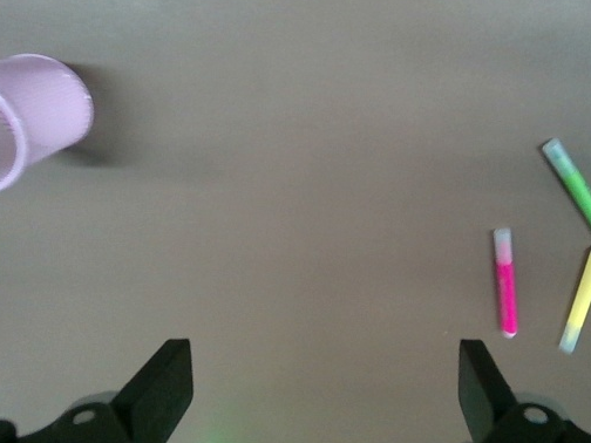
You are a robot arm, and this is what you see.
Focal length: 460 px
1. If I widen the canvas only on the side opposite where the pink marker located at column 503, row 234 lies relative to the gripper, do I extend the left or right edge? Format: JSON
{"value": "left"}
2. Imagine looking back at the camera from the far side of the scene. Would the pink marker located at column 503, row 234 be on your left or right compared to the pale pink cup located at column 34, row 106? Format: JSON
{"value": "left"}
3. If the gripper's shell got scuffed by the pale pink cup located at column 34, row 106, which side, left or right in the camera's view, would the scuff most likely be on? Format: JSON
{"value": "left"}
